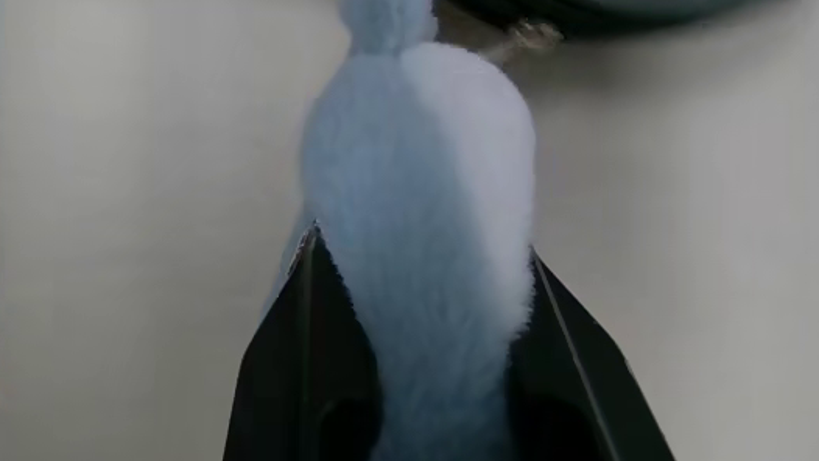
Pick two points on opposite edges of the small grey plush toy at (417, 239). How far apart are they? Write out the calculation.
Real span ≈ 2.3 cm
Edge pixels: (324, 238), (529, 242)
Span in the image = sqrt((529 - 324)^2 + (242 - 238)^2) = 205 px
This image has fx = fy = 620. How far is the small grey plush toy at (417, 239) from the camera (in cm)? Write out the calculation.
Depth = focal length * real span / span in the image = 620 * 2.3 / 205 = 7.0 cm
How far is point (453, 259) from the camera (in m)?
0.06
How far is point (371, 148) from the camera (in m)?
0.07
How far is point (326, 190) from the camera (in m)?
0.07
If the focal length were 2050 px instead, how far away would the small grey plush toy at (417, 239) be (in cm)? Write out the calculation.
Depth = focal length * real span / span in the image = 2050 * 2.3 / 205 = 23.0 cm
